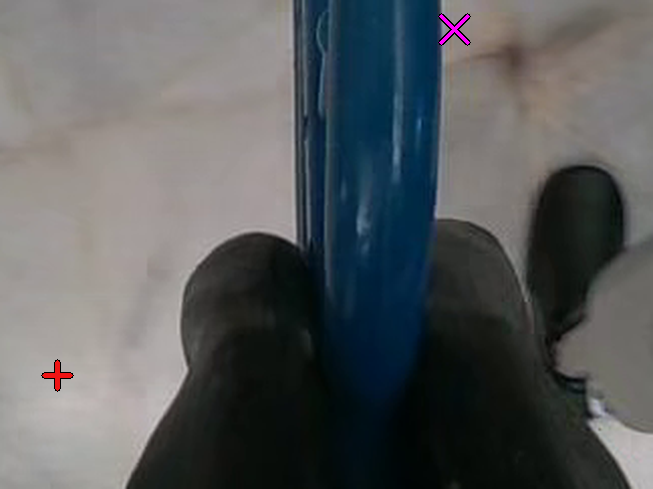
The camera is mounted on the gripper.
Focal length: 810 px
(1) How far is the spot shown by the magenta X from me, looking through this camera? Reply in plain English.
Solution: I'd say 61.5 cm.
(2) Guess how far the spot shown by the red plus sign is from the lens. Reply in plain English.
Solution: I'd say 67.1 cm.
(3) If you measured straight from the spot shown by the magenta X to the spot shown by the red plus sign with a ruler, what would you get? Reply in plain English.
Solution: It's about 42.7 cm.
